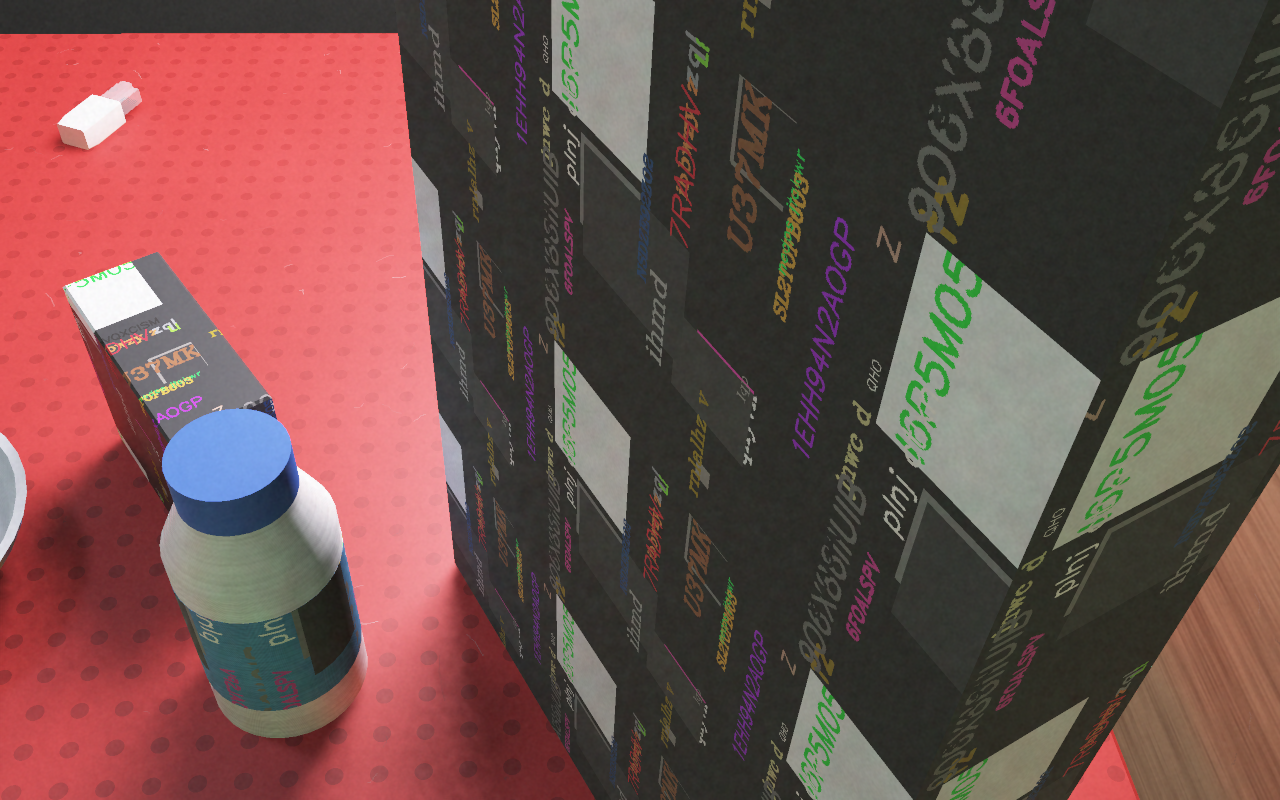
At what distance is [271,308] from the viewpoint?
0.473 metres

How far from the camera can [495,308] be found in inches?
10.42

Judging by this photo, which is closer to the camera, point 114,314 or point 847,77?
point 847,77

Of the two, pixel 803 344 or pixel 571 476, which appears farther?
pixel 571 476

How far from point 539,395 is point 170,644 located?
17.7cm

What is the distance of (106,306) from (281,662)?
12.7 centimetres

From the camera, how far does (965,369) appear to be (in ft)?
0.429

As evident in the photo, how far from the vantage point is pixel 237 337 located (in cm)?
46.1

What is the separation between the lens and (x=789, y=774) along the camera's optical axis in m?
0.211

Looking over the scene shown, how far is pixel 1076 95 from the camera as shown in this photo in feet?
0.344

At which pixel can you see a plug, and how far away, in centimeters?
(98, 116), 53.9 centimeters

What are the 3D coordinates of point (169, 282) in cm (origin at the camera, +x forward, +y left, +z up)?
(37.6, 14.5, 3.6)

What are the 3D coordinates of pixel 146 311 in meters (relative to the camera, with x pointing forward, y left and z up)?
(0.367, 0.148, 0.027)

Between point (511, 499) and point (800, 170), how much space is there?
6.97 inches

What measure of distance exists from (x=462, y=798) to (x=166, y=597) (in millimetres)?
117

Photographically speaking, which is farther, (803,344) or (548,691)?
(548,691)

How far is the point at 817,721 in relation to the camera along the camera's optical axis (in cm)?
19.4

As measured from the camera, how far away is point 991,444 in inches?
5.17
